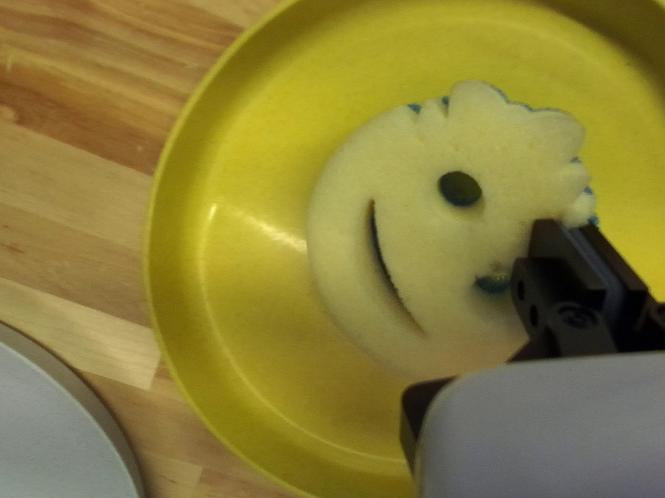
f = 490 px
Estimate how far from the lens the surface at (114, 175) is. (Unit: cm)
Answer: I'd say 21.7 centimeters.
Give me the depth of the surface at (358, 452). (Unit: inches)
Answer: 9.9 inches, roughly.
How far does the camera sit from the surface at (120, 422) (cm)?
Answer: Looks like 25.8 centimeters.
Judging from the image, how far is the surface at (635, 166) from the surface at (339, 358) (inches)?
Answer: Close to 6.1 inches.
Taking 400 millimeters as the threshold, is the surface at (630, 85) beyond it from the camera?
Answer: no
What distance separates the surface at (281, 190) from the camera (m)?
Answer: That's 0.212 meters.
